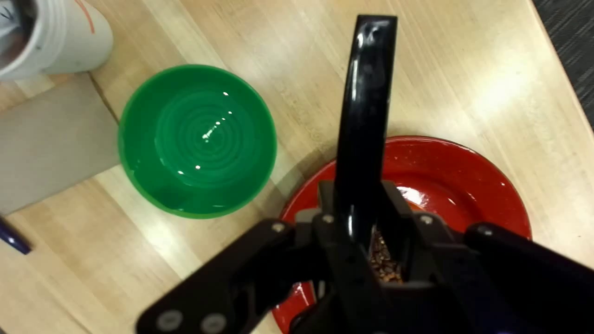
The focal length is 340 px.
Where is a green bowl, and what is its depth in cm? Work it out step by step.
Location: (139, 120)
Endpoints: (118, 141), (276, 141)
Apparent size = 276 − 118 = 158 px
Real size ≈ 11.9 cm
Distance = focal length × real size ÷ apparent size = 340 × 11.9 ÷ 158 = 25.6 cm
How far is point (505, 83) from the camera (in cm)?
32.1
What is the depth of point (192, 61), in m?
0.30
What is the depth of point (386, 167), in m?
0.32
